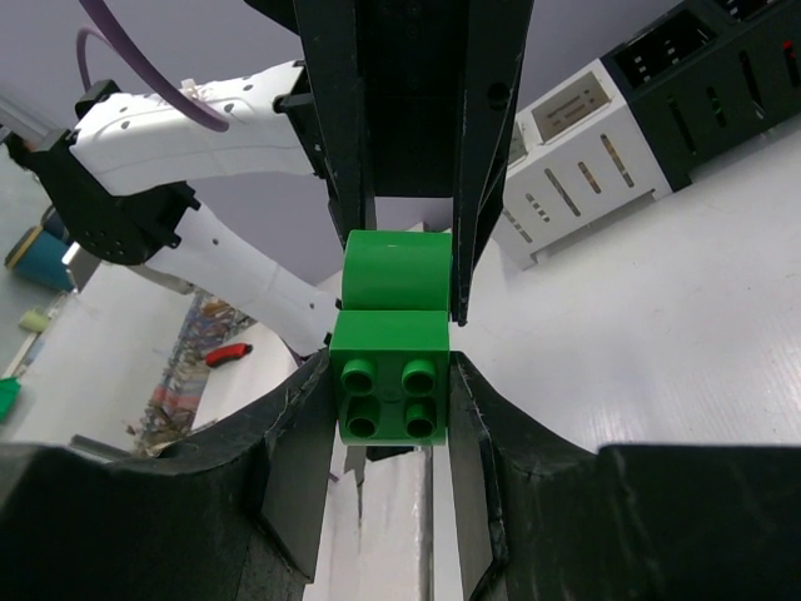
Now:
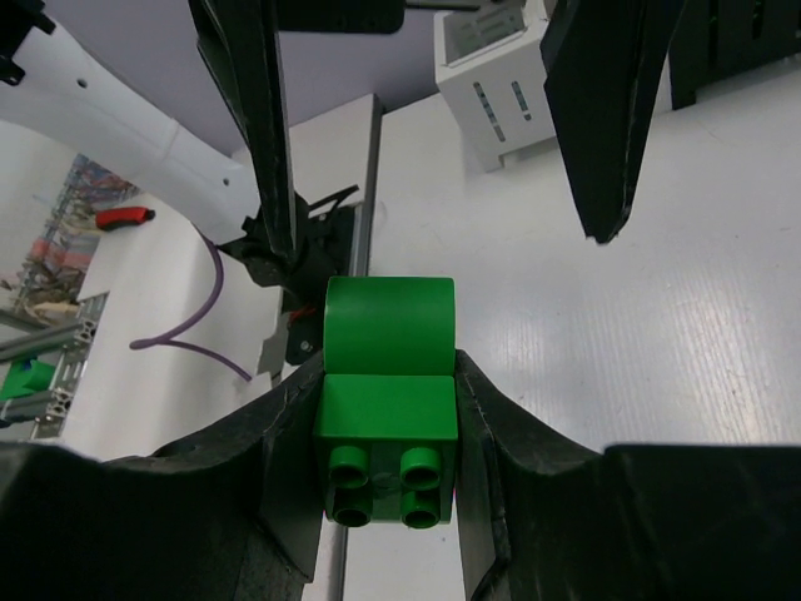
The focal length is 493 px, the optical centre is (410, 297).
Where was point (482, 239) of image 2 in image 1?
[526, 327]
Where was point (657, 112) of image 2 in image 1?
[659, 195]
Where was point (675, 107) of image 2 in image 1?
[674, 189]
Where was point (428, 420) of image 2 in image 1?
moved
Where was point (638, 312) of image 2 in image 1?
[672, 369]
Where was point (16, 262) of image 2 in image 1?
[140, 408]
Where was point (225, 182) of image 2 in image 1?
[311, 305]
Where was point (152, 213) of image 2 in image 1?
[250, 347]
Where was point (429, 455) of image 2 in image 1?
moved
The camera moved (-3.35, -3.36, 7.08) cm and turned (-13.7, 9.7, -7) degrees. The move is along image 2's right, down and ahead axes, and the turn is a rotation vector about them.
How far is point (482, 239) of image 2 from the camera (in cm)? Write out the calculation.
Match in image 1: (526, 327)
Lens distortion: small
Corrected for the turn = (526, 327) rotated by (13.7, -9.7, 7) degrees = (444, 218)
Parallax in x = 444 - 482 = -38 px
Pixels from centre = 444 - 410 = 34 px
Depth = (focal length * move right - pixels from centre * move ahead) / parallax = (493 * (-3.35) - 34 * 7.08) / (-38) = (-1651.55 - 240.72) / (-38) = -1892.27 / (-38) = 49.8 cm
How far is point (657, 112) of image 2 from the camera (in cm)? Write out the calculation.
Match in image 1: (659, 195)
Lens distortion: small
Corrected for the turn = (659, 195) rotated by (13.7, -9.7, 7) degrees = (593, 103)
Parallax in x = 593 - 657 = -64 px
Pixels from centre = 593 - 410 = 183 px
Depth = (focal length * move right - pixels from centre * move ahead) / parallax = (493 * (-3.35) - 183 * 7.08) / (-64) = (-1651.55 - 1295.64) / (-64) = -2947.19 / (-64) = 46.0 cm
